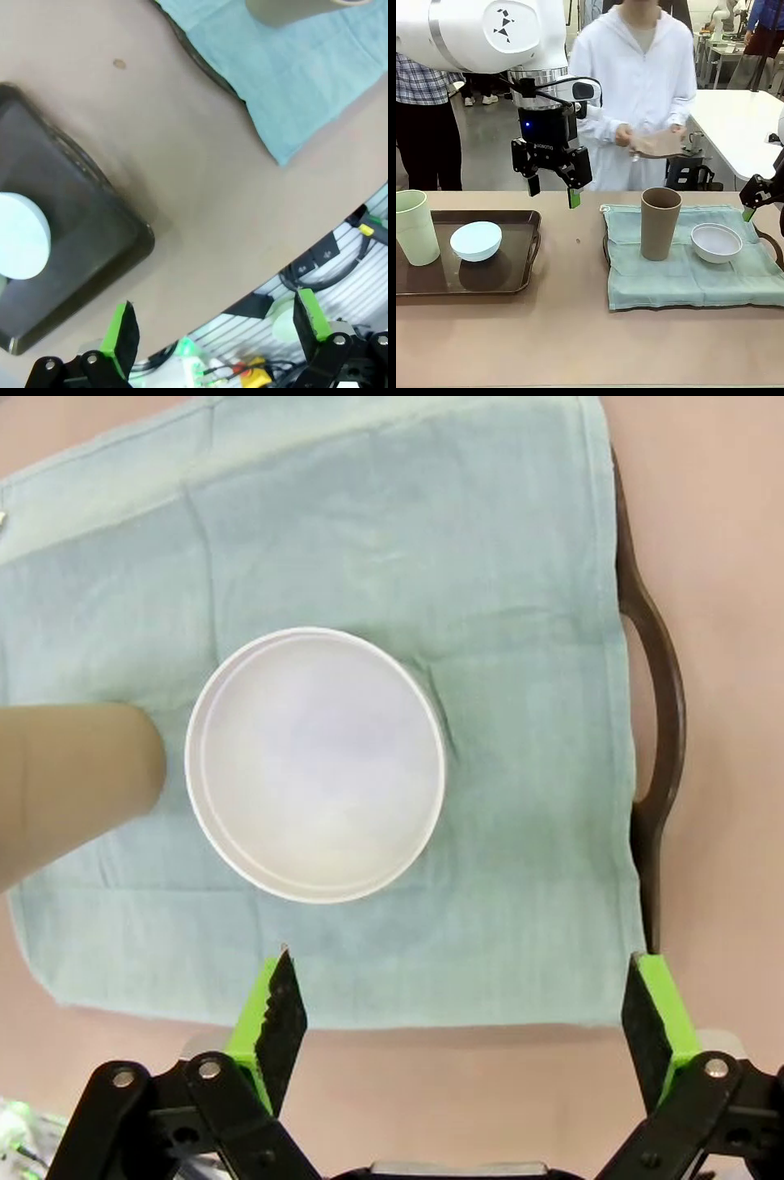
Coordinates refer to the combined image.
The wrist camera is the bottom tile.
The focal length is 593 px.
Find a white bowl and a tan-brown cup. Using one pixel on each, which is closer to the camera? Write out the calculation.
White bowl: pixel (319, 764), depth ≈ 27.8 cm
Tan-brown cup: pixel (32, 806), depth ≈ 19.2 cm
Compare the depths: 19.2 < 27.8
Closer to the camera: tan-brown cup
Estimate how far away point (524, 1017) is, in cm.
27.9
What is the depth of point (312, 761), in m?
0.278
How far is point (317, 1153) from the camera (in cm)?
35.6
